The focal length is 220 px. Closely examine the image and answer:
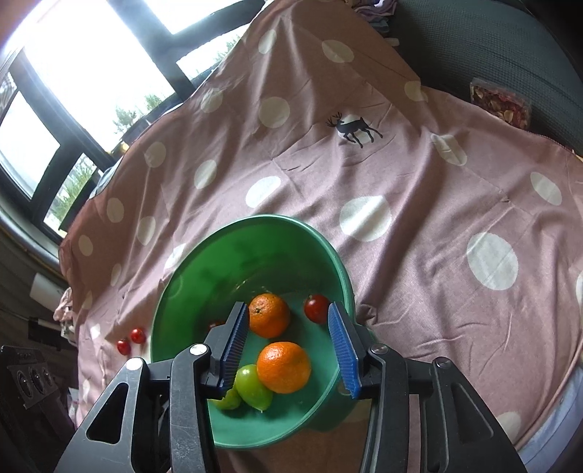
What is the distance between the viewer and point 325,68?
0.323 m

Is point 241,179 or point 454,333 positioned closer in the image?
point 454,333

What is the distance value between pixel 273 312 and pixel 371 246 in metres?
0.123

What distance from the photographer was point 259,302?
20.8cm

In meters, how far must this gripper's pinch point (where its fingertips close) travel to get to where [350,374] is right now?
0.063

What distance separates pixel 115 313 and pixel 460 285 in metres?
0.642

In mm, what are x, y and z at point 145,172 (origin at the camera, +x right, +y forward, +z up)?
(-372, 464, 199)

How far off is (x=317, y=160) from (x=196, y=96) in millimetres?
382

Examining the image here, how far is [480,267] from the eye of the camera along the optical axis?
0.165m

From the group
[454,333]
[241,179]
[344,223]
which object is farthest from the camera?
[241,179]

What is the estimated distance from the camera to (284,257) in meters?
0.245

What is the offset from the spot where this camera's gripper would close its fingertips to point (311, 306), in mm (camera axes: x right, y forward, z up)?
(17, 68, -15)

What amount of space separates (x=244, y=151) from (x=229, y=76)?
0.218 meters

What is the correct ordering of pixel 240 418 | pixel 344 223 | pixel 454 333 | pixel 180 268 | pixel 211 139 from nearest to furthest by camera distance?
1. pixel 454 333
2. pixel 240 418
3. pixel 180 268
4. pixel 344 223
5. pixel 211 139

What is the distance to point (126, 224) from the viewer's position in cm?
49.5

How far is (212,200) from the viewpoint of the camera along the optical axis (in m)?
0.422

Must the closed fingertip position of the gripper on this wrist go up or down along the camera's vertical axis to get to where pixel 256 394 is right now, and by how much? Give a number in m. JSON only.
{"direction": "down", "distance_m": 0.092}

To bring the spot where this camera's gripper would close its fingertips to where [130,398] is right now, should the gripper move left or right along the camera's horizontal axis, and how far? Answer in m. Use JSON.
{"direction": "left", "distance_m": 0.054}

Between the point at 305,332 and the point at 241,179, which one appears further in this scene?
the point at 241,179

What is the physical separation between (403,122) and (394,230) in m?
0.238

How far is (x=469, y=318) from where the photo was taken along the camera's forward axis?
0.147m

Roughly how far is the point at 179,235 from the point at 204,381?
0.402 metres

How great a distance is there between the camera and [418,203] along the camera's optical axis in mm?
225

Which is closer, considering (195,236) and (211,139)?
(195,236)

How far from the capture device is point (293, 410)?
0.542 feet

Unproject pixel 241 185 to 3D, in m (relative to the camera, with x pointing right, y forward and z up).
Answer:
(-0.093, 0.402, 0.121)

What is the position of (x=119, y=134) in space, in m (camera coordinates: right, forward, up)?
(-0.956, 0.858, 0.643)
